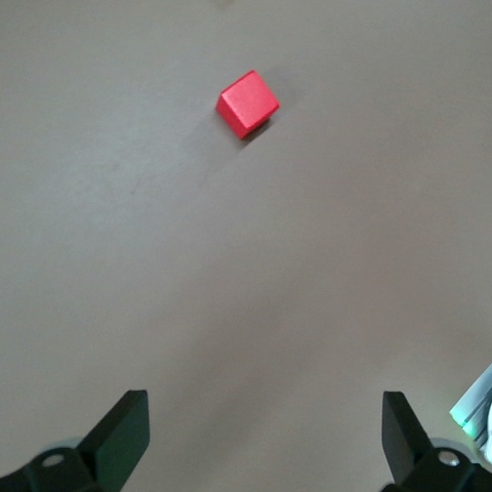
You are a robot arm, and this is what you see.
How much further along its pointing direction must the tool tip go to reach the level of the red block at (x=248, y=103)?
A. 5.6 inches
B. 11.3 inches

B

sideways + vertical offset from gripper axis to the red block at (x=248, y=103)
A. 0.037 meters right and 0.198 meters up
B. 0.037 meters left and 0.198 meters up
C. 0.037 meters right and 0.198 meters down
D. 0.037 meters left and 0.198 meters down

B

